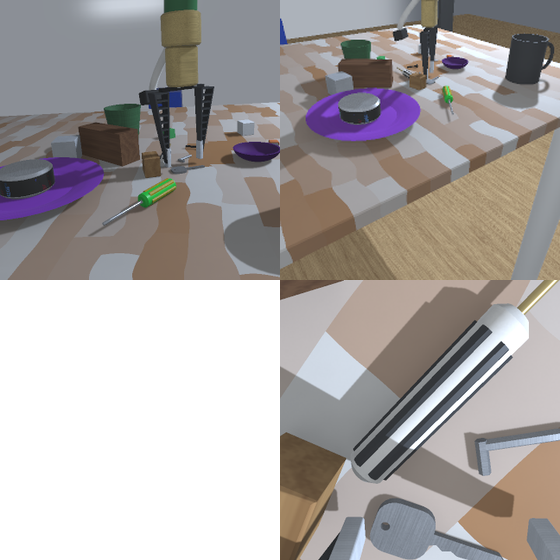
The estimated depth of the key at <418, 533> from the camera is 4.6 inches.
With respect to the fingers, the key at <418, 533> is located on the left.
